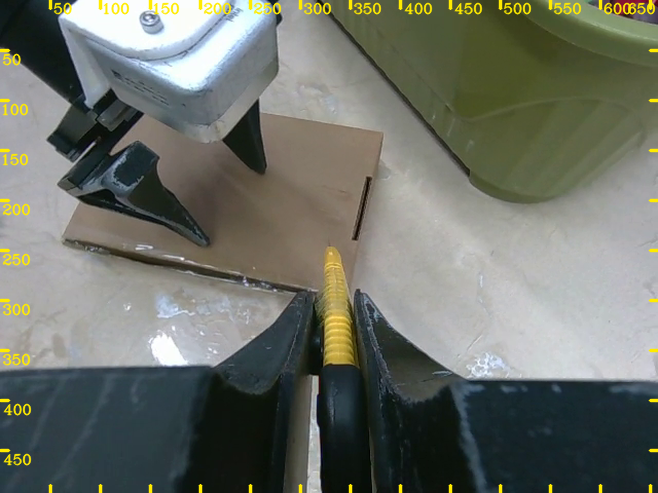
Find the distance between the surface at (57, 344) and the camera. about 28.1 centimetres
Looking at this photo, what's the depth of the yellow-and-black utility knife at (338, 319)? about 12.2 centimetres
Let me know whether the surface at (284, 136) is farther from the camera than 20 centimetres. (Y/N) Y
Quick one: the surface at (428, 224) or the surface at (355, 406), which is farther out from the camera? the surface at (428, 224)
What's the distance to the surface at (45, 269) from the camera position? about 30.2 centimetres
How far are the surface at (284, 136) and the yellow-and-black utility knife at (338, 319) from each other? about 20.9 centimetres
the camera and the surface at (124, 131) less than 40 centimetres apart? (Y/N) Y
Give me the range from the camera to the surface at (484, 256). about 29.5 centimetres
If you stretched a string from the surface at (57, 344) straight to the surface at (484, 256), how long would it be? about 31.2 centimetres
